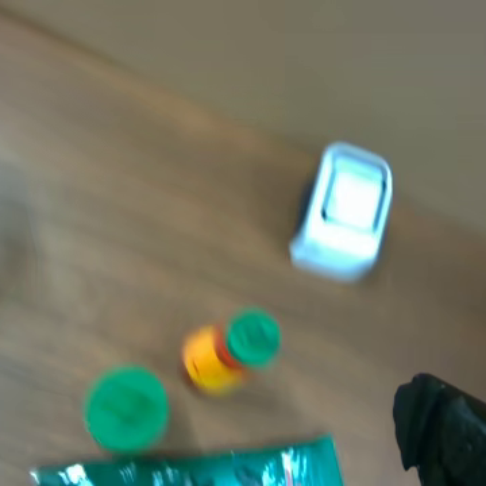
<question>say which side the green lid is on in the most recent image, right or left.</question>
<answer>left</answer>
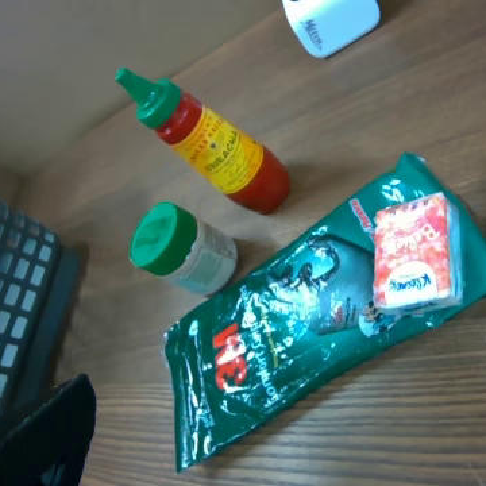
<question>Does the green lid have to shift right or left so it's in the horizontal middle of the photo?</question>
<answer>right</answer>
